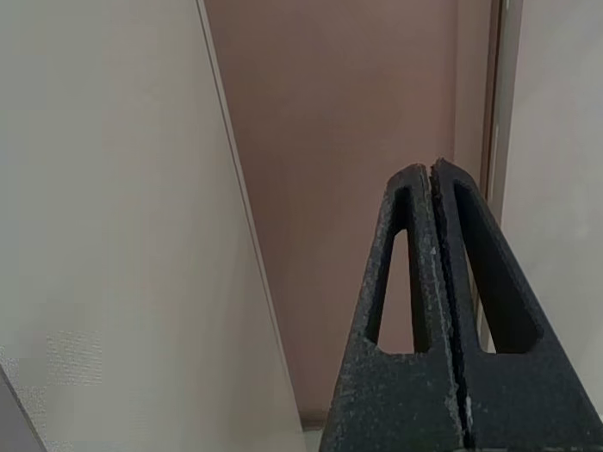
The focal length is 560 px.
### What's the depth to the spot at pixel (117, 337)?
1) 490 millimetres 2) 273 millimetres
2) 273 millimetres

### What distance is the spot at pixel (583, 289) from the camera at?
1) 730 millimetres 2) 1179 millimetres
1) 730 millimetres

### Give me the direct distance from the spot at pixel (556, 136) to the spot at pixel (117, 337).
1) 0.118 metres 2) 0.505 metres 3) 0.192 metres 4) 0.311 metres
2) 0.505 metres

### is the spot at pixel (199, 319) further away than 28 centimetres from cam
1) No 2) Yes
2) Yes

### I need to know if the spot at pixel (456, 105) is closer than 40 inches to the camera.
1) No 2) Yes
2) Yes

